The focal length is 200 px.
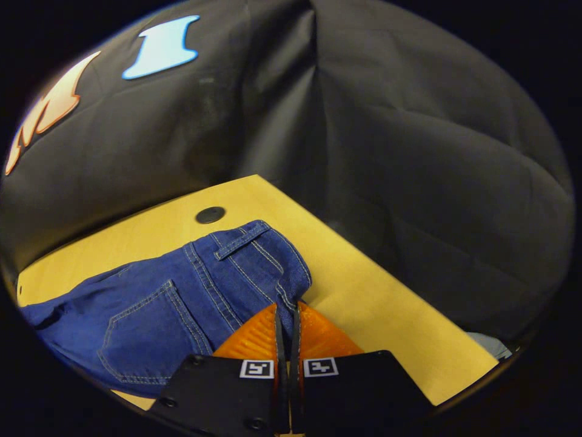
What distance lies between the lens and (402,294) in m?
0.16

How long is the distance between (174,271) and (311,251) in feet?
0.52

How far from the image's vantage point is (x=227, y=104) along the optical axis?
0.34m

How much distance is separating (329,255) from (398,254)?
499 mm

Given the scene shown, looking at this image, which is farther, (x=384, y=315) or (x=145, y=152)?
(x=145, y=152)

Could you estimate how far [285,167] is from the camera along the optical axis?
53.7 cm

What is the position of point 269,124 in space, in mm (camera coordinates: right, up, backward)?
(-53, 272, -436)

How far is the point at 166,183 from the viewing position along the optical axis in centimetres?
34.5

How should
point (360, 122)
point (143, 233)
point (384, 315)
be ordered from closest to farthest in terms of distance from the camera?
point (384, 315) → point (143, 233) → point (360, 122)

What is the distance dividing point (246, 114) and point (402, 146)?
42.8 centimetres

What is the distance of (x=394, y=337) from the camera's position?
0.391 ft

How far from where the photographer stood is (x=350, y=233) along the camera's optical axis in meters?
0.70

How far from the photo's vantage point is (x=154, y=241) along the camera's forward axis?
25.0 centimetres

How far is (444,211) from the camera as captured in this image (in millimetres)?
427

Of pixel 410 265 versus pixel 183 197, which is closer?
pixel 183 197

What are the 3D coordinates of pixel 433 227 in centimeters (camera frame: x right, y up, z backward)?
(42.6, -2.8, -46.2)

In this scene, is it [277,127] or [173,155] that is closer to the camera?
[173,155]

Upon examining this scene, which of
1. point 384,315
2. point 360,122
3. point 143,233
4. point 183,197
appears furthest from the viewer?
point 360,122

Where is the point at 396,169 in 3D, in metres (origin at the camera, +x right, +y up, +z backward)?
(0.312, 0.166, -0.498)

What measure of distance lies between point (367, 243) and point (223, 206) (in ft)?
1.76

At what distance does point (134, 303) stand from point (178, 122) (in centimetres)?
35.8

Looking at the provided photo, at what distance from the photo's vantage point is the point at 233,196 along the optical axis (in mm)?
367

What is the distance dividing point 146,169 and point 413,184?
67.4 cm
